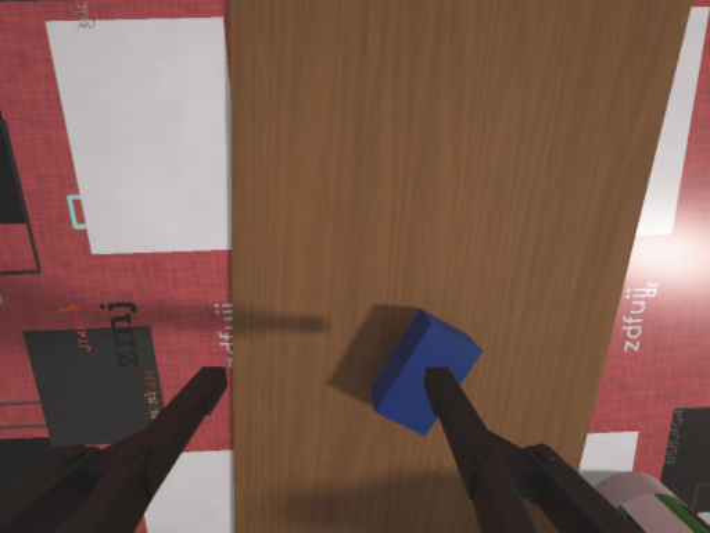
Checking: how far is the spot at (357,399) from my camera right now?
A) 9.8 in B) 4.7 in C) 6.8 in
C)
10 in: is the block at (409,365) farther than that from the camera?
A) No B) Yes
A)
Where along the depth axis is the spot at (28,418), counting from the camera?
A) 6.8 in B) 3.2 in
A)
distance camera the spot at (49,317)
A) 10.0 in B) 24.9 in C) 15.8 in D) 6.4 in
D)
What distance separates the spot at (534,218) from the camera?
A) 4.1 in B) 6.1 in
B)
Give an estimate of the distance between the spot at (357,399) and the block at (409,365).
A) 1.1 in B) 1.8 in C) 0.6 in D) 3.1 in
B)
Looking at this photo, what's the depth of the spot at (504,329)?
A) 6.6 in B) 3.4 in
A)
